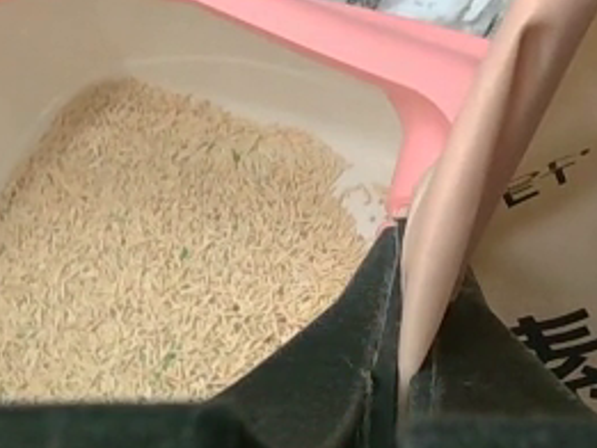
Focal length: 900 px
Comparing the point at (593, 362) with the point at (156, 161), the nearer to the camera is the point at (593, 362).
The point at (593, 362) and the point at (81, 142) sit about 40.2 cm from each other.
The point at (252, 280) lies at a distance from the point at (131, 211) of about 8.7 cm.
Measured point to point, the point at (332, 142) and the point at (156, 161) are 9.7 cm apart.
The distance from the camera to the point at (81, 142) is 50.9 cm.
